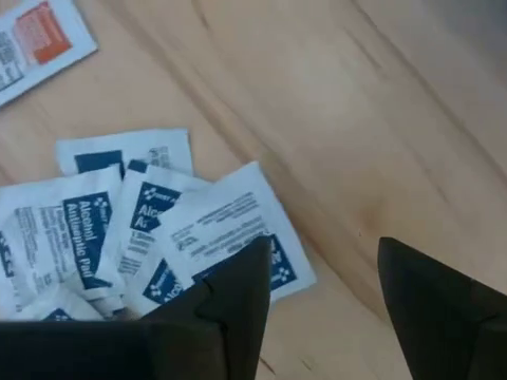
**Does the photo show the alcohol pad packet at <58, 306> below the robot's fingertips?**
yes

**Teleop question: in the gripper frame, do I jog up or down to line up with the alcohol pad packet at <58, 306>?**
down

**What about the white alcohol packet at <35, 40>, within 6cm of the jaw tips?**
no

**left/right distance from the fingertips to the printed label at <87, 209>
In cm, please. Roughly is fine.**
left 9cm

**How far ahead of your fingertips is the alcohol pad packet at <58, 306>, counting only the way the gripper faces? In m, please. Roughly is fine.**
0.01m

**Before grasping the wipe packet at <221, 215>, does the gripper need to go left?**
yes

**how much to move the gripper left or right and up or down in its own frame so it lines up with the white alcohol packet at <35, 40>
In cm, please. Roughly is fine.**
left 11cm and up 6cm

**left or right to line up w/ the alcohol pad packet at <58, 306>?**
left

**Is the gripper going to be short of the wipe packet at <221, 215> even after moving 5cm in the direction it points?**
no

